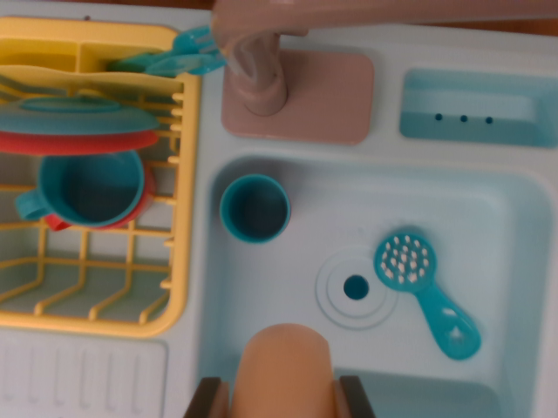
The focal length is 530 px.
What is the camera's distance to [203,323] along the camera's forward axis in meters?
0.331

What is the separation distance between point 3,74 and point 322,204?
22.1 centimetres

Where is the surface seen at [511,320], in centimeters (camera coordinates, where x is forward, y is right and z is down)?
(35.7, 15.2, 7.1)

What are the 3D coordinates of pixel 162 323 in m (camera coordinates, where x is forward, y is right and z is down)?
(0.317, -0.071, 0.065)

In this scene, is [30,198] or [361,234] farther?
[361,234]

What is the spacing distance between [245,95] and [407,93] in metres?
0.131

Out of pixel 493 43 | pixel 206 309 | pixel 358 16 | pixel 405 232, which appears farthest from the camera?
pixel 405 232

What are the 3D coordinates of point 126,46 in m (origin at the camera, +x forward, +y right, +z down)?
(0.314, -0.091, -0.098)

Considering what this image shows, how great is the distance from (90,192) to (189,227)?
0.079 metres

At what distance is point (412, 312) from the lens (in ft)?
1.232

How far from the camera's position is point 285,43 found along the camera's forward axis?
0.302 metres

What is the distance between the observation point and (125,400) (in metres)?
0.327

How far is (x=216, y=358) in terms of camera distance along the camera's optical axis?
0.366 m

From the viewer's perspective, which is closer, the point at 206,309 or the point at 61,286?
the point at 206,309

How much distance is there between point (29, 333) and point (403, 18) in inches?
11.36

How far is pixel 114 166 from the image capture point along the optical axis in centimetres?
34.5

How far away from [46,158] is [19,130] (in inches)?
1.95

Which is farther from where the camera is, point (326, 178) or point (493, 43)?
point (326, 178)

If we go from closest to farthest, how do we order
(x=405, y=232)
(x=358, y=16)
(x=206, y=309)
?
(x=358, y=16), (x=206, y=309), (x=405, y=232)

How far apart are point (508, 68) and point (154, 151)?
0.233 metres

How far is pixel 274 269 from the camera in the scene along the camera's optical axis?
1.248 feet

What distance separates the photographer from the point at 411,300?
1.231 ft

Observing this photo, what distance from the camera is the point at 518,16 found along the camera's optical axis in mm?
134
